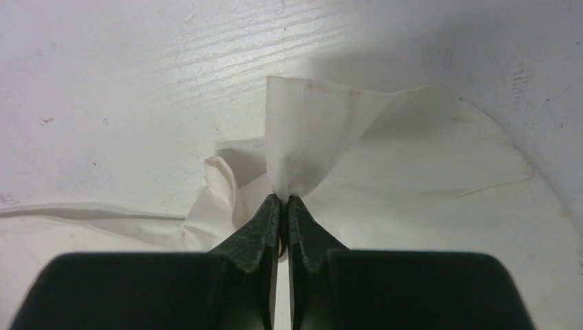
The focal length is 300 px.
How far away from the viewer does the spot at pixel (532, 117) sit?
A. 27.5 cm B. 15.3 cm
B. 15.3 cm
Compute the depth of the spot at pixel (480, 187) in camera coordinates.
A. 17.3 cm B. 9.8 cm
A. 17.3 cm
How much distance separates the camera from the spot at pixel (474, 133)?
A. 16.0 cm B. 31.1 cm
A. 16.0 cm
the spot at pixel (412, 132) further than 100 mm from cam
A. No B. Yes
B. Yes
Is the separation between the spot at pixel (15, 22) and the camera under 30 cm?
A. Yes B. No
A. Yes
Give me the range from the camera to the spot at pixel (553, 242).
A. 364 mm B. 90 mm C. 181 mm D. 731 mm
C. 181 mm
